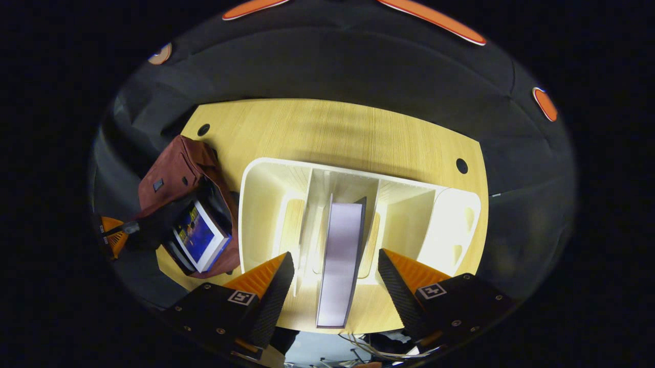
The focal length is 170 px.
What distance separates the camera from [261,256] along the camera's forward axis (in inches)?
11.19

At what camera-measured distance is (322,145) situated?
0.407 metres

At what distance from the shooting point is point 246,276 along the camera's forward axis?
94 millimetres

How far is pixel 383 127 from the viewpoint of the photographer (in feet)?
1.360

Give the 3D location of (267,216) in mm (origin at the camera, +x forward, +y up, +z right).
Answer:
(295, -62, -117)

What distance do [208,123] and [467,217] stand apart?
0.787 metres

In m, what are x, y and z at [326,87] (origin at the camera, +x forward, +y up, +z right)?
(0.328, 0.278, -0.004)

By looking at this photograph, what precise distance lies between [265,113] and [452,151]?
2.000ft

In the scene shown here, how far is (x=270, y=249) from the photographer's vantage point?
1.100ft

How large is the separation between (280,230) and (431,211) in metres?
0.303

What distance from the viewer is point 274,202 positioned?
1.050 feet

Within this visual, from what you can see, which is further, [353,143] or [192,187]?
[353,143]

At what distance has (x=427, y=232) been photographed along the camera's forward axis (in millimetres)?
187

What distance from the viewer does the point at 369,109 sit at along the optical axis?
16.94 inches

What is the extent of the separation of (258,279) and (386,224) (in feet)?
1.004

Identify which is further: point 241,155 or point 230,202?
point 241,155

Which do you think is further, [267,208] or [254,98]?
[254,98]

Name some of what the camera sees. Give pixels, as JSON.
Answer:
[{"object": "dividers", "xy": [307, 219]}]
